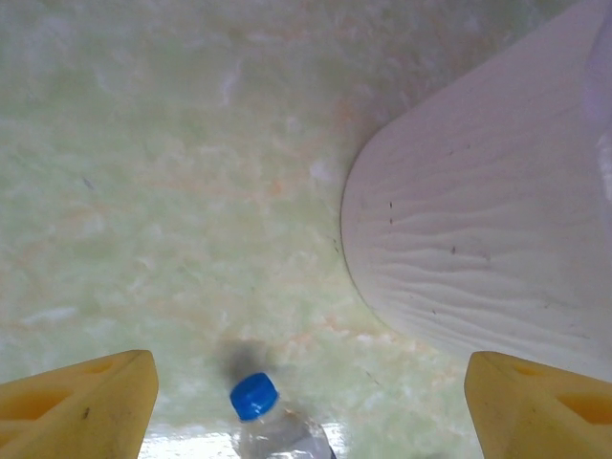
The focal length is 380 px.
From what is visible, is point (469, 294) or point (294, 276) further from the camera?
point (294, 276)

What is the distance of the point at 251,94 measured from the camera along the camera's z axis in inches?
11.65

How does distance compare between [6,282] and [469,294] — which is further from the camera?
[6,282]

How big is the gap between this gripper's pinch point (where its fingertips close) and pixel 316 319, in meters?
0.22

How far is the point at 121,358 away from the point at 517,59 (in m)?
0.18

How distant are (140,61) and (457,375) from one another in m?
0.39

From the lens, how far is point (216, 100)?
0.28 m

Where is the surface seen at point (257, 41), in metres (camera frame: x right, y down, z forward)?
(-0.039, -0.151, 0.300)

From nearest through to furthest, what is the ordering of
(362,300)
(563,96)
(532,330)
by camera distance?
(563,96), (532,330), (362,300)

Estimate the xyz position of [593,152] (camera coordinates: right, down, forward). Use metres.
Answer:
(0.093, -0.025, 0.120)

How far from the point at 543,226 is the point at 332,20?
10.60 inches

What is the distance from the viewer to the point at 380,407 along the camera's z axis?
12.93 inches

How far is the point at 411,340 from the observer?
13.54 inches

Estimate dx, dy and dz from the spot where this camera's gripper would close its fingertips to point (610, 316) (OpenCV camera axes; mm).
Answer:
(103, 0, 31)

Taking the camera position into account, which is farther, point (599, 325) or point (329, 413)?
point (329, 413)

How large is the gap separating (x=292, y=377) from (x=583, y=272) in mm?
224

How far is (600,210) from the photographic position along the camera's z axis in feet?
0.40

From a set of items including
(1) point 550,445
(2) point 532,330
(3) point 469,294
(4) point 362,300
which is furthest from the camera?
(4) point 362,300

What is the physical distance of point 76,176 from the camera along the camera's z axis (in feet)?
0.81

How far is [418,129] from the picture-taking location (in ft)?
0.74

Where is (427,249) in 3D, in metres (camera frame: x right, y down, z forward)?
(0.068, 0.011, 0.208)

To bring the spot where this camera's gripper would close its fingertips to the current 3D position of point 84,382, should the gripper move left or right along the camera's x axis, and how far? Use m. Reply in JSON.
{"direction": "left", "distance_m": 0.044}

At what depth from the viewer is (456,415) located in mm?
361

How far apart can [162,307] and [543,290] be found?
22.9 cm

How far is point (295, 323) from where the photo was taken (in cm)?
30.1

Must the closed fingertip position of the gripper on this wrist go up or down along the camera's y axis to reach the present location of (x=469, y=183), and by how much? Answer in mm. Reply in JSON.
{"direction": "up", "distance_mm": 51}

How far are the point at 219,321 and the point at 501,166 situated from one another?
21.2 cm
